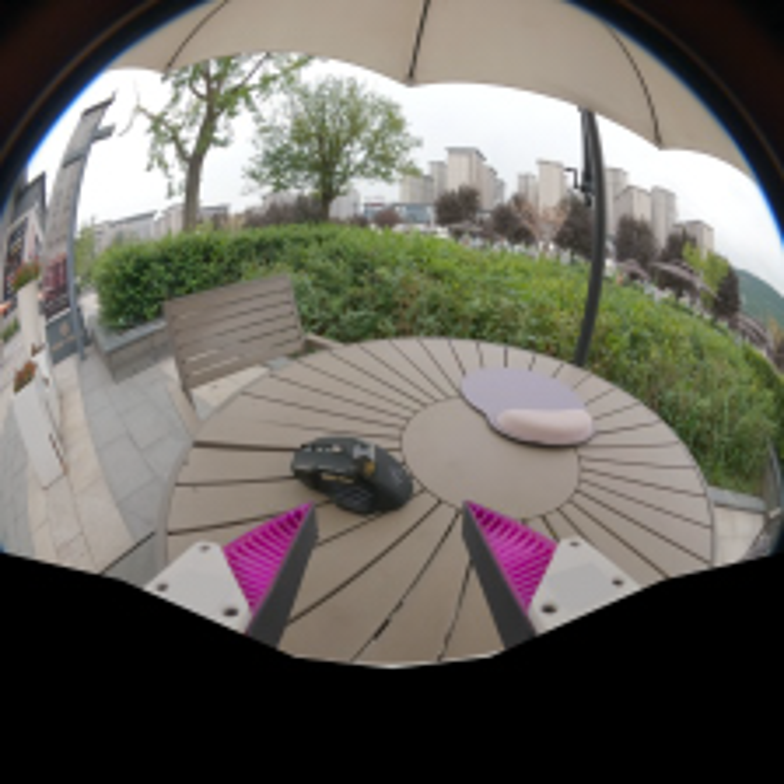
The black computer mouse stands 0.036 meters high.
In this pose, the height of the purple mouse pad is 0.029 meters.
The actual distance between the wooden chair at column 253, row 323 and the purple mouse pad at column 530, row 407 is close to 0.887 meters.
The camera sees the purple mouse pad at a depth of 0.455 meters.
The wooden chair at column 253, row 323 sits 0.950 meters from the camera.
